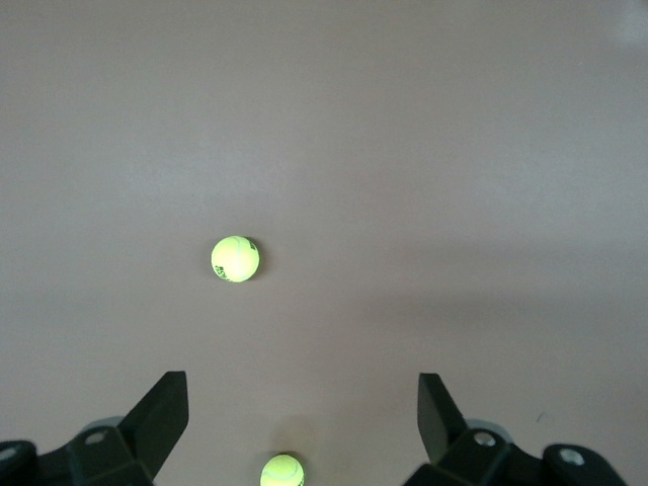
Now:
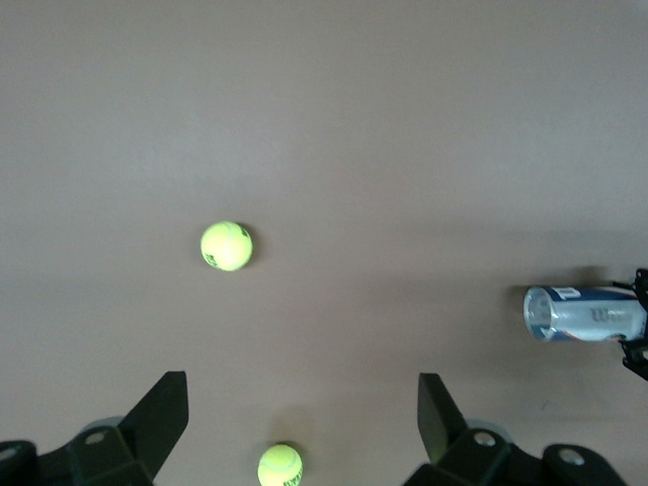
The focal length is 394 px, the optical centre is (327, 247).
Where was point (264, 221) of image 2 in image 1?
[271, 235]
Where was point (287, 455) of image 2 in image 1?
[289, 464]
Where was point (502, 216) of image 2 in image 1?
[498, 232]
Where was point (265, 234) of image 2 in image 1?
[272, 248]
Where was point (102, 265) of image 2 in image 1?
[115, 276]
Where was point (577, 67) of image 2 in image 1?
[566, 94]
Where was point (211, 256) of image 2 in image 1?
[220, 268]
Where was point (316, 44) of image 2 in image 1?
[323, 70]
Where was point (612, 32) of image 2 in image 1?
[597, 63]
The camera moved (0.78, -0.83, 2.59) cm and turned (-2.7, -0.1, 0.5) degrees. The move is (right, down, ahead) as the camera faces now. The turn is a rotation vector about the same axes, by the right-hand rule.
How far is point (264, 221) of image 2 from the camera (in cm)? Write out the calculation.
In image 1: (271, 235)
Lens distortion: small
Without the rotation = (271, 235) rotated by (2.7, 0.1, -0.5) degrees = (271, 217)
Disparity in x = 271 − 264 = 7 px, too small to triangulate
Depth ≈ 57.7 cm
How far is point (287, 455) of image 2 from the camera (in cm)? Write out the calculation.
In image 1: (289, 464)
Lens distortion: small
Without the rotation = (289, 464) rotated by (2.7, 0.1, -0.5) degrees = (292, 441)
Disparity in y = 441 − 455 = -14 px
Pixels from centre = 441 − 247 = 194 px
Depth = (focal length × move down − pixels from centre × move ahead) ÷ disparity = (394 × (-0.83) − 194 × 2.59) ÷ (-14) = (-327.02 − 502.46) ÷ (-14) = -829.48 ÷ (-14) = 59.2 cm
